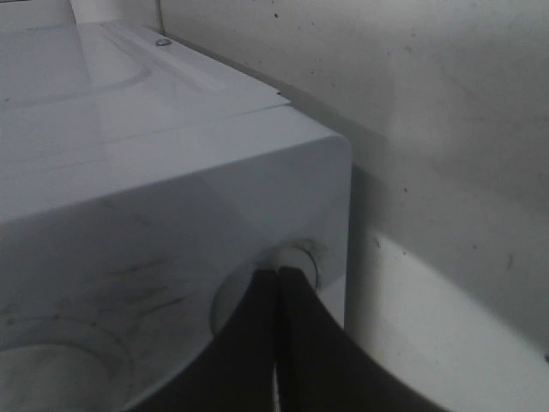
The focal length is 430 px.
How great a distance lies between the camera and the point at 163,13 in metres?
0.309

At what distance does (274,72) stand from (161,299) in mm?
114

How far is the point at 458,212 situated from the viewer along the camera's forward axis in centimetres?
11.4

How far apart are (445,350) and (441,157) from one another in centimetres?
6.1

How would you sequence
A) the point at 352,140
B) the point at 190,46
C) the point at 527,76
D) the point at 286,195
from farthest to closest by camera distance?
1. the point at 190,46
2. the point at 352,140
3. the point at 286,195
4. the point at 527,76

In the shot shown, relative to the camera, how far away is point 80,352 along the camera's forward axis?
0.096 m

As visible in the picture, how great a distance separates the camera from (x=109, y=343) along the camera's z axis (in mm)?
101

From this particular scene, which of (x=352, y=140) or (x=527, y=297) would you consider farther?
(x=352, y=140)

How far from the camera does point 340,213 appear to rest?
0.125m

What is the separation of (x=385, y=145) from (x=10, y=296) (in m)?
0.104

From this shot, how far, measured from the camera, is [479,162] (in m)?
0.104

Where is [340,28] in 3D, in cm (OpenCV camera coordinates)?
(2.1, -5.2, 13.8)

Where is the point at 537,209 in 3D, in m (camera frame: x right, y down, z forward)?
(0.057, 0.004, 0.094)

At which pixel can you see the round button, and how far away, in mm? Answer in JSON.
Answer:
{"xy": [304, 258], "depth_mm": 124}

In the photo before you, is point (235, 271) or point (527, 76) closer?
point (527, 76)

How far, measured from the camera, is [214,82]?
0.168 metres

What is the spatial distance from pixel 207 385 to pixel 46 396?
4.8 centimetres

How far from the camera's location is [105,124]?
0.124 meters
